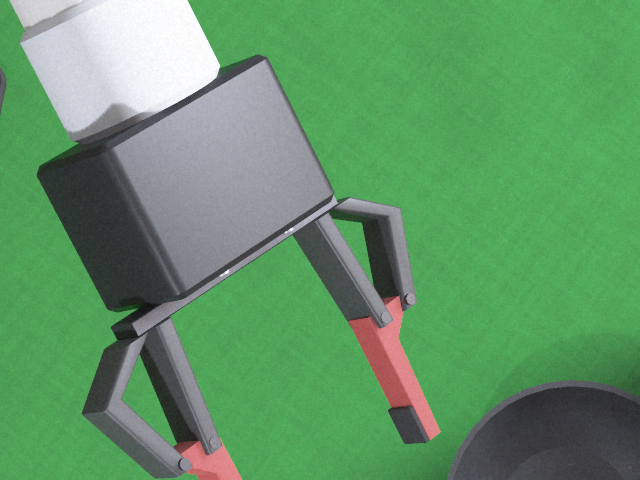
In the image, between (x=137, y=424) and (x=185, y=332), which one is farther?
(x=185, y=332)

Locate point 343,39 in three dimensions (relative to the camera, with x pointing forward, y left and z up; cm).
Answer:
(98.7, -1.2, 10.4)

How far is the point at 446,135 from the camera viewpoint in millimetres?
979

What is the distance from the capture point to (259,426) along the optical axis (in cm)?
95.2

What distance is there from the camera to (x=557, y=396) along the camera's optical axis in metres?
0.925

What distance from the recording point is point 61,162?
0.687 m

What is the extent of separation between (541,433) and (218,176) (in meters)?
0.316

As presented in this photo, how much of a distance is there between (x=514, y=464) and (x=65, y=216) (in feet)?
1.085

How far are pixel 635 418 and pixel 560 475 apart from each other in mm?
49

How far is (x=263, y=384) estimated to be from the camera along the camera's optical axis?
956mm

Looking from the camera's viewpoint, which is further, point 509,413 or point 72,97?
point 509,413

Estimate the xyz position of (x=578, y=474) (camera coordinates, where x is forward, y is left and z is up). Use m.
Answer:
(0.944, -0.128, -0.116)

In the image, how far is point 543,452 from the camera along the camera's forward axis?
0.946m

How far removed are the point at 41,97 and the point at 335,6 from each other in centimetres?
15.9

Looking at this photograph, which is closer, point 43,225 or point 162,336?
point 162,336

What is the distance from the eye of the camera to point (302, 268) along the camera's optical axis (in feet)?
3.170

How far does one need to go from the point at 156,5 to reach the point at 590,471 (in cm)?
38.4

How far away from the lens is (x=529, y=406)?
92.7cm

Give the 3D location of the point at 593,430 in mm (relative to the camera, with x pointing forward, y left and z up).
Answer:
(940, -135, -94)

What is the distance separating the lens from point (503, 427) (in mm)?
930

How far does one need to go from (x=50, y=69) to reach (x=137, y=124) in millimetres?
39
